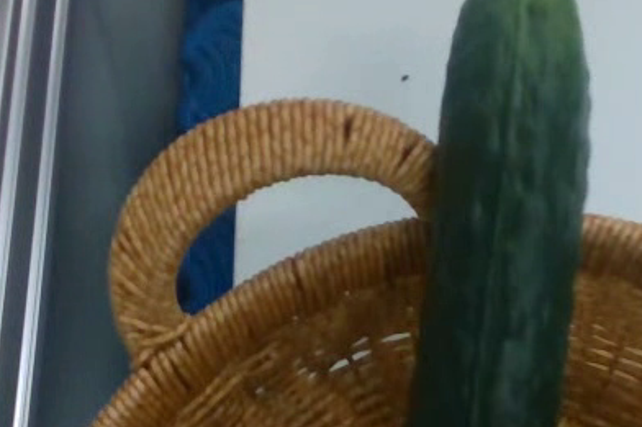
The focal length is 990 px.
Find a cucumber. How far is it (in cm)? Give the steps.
Position in the image: (513, 123)
Endpoints: (423, 311), (568, 327)
Size in the image = sqrt((568 - 423)**2 + (327 - 311)**2) = 146 px
Physical size ~ 3.6 cm
Depth = focal length * physical size / size in the image = 990 * 3.6 / 146 = 24.4 cm
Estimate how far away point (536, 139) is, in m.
0.234
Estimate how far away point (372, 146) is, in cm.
25.5
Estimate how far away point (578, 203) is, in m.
0.242
